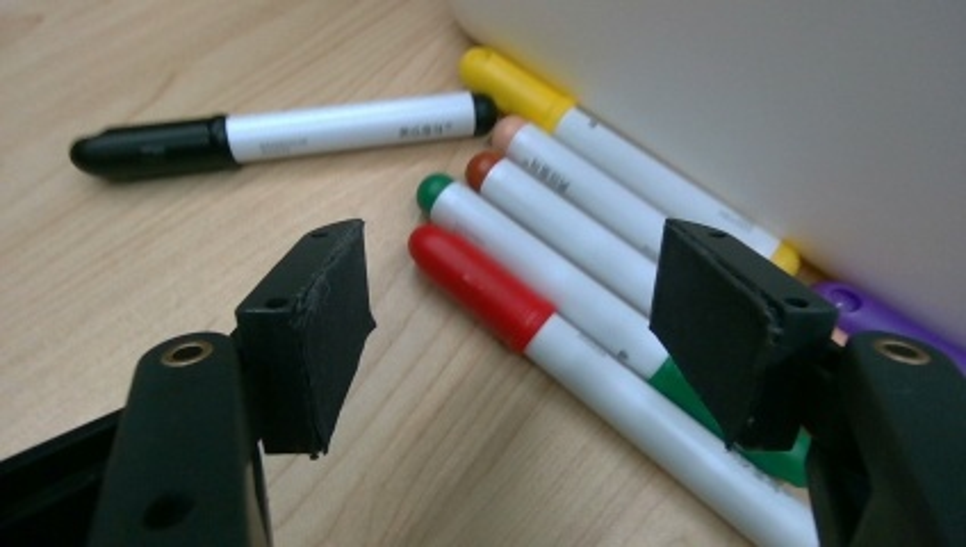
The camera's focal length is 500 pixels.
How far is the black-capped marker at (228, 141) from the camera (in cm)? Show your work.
True size ~ 13.3 cm
Edge pixels: (71, 159), (495, 113)
Apparent size = sqrt((495 - 71)**2 + (159 - 113)**2) = 426 px
Depth = focal length * true size / apparent size = 500 * 13.3 / 426 = 15.6 cm
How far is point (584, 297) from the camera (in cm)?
13.8
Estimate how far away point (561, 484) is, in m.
0.13
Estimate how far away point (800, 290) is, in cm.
7.6
